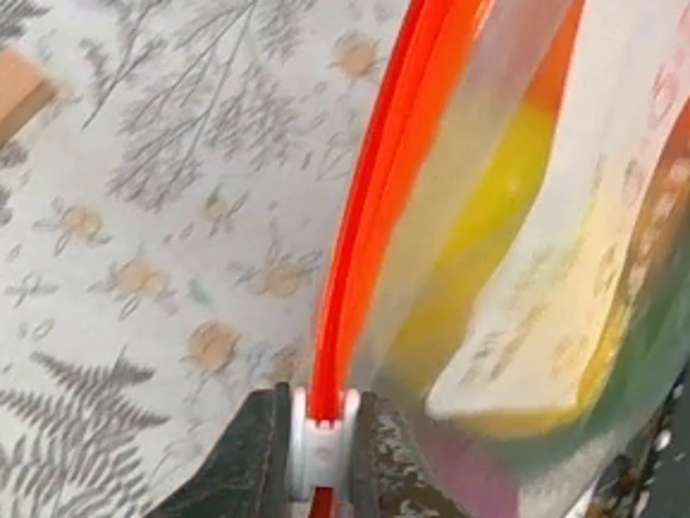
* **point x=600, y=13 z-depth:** 15.8 centimeters.
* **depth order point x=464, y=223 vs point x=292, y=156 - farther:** Point x=292, y=156.
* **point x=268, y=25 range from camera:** 44.9 centimeters.
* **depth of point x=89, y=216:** 42.2 centimeters.
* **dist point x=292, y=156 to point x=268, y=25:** 6.4 centimeters.
